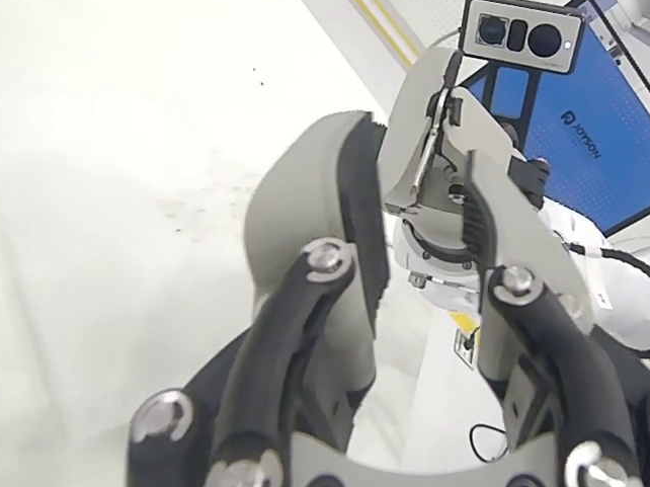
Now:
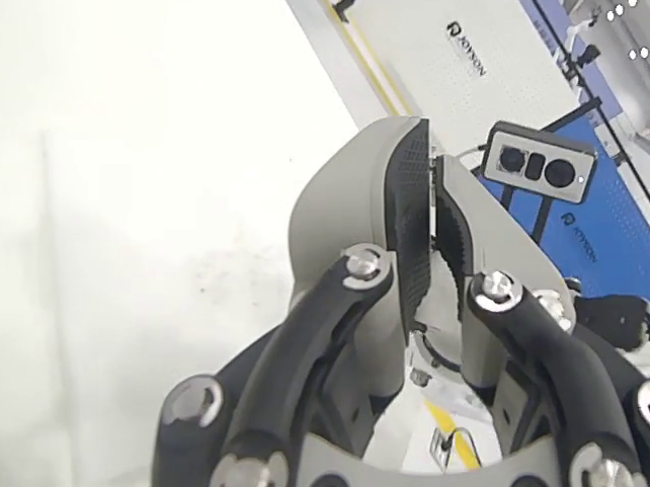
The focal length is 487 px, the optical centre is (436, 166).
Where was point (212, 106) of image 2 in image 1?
[160, 31]
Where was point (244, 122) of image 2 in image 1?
[201, 45]
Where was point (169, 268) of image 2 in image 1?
[136, 210]
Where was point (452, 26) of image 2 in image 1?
out of view
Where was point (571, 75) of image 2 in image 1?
out of view
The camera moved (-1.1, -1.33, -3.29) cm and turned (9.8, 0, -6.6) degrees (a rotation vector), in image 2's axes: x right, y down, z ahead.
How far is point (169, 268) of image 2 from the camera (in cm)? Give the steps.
Same point in image 1: (136, 210)
Lens distortion: too large to triangulate
Depth: about 32.1 cm
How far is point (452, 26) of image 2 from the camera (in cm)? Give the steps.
Same point in image 1: out of view, so can't triangulate
Depth: about 314.0 cm
